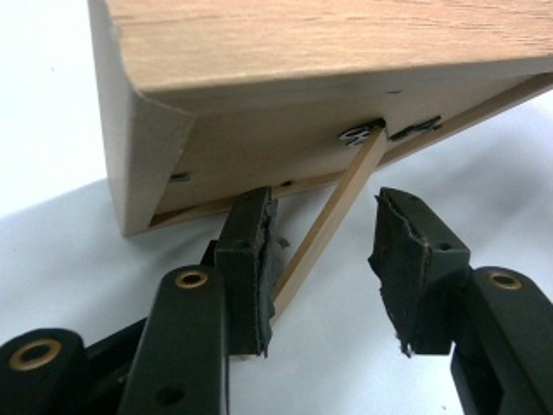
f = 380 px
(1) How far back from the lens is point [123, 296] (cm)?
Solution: Somewhere near 14 cm.
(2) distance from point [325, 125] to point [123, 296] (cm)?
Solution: approx 10 cm
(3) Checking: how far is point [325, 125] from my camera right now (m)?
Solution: Close to 0.08 m.
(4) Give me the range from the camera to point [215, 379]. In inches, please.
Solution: 2 in from the camera.
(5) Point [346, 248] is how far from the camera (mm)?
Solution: Roughly 171 mm.
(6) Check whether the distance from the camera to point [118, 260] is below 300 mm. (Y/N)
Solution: Y
